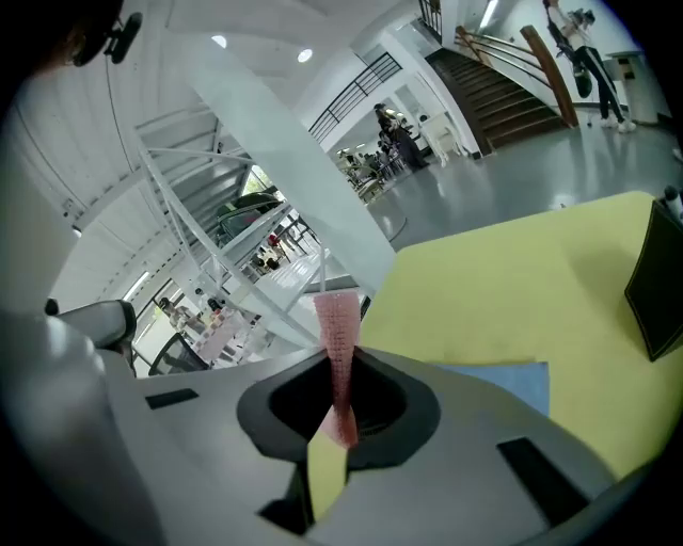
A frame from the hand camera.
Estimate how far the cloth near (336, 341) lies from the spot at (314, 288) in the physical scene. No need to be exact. 177 centimeters
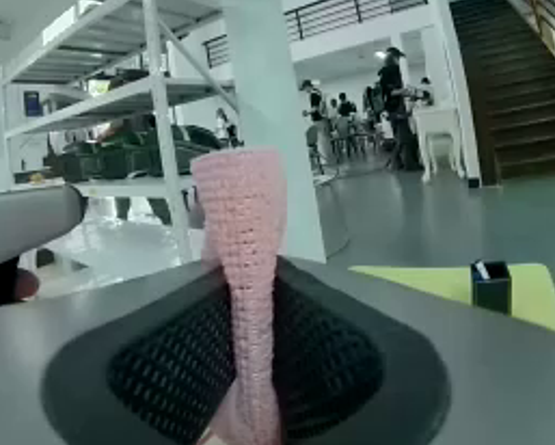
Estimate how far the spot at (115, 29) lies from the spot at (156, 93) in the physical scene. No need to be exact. 72 centimeters
